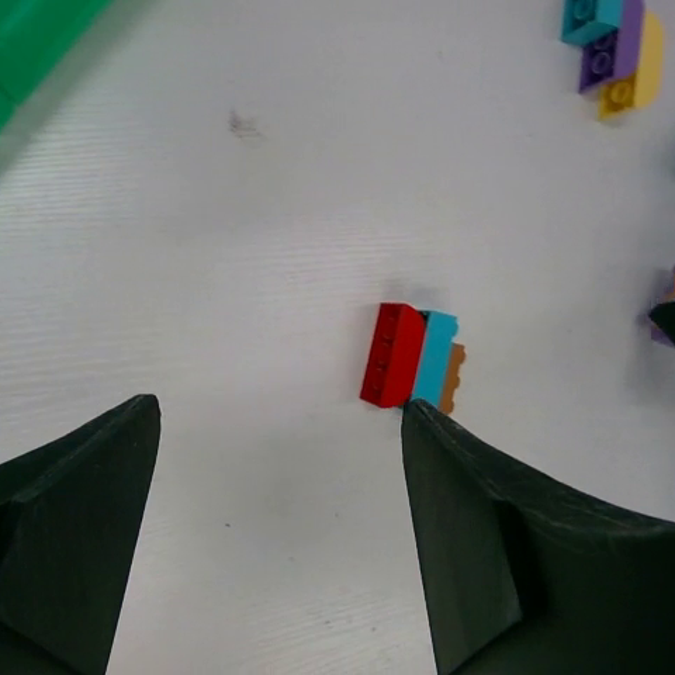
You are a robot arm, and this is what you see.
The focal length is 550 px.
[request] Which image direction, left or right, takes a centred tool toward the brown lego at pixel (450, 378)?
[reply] Right
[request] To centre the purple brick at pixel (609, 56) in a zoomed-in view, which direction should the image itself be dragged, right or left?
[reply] Left
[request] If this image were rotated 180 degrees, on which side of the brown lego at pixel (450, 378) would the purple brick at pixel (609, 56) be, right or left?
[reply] Left
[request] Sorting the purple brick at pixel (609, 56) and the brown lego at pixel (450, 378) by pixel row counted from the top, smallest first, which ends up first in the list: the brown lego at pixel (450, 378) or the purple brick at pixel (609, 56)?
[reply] The purple brick
